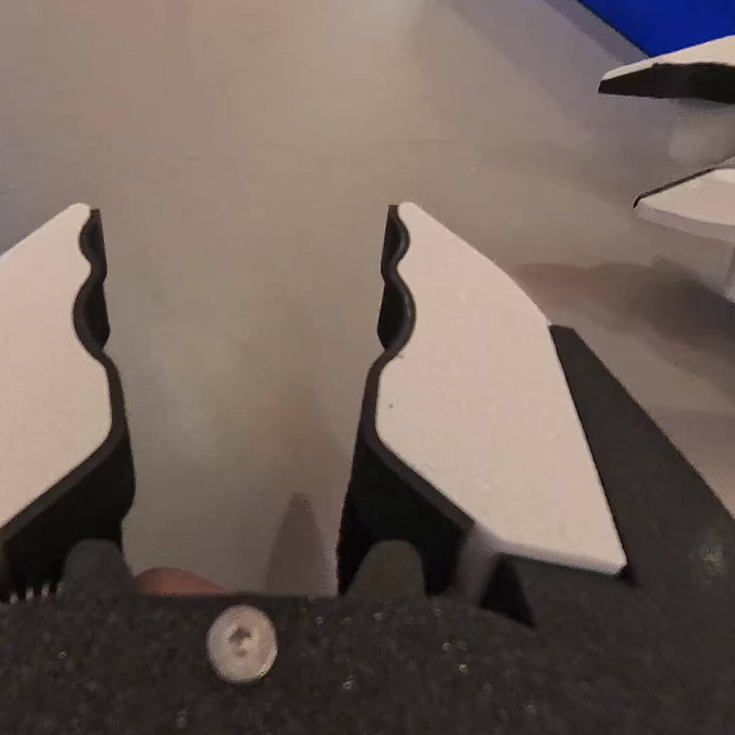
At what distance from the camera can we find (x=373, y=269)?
0.252 m

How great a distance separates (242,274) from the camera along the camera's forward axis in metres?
0.228

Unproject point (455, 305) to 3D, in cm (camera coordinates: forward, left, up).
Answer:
(9.8, -1.3, 1.1)

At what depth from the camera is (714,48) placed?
0.219 m

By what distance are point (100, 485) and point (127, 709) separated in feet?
0.089

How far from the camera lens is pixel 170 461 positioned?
0.623 feet

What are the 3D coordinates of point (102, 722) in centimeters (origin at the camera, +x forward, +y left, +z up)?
(4.8, 2.1, -2.7)

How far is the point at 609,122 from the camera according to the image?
361 mm

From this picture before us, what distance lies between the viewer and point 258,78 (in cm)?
28.3

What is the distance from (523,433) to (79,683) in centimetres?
5.6

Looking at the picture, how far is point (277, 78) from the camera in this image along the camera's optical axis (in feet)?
0.944

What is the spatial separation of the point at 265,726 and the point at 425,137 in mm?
297

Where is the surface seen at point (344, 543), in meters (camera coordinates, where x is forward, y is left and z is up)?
(0.200, 0.010, -0.053)

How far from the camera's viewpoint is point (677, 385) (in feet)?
0.915

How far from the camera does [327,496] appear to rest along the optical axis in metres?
0.205
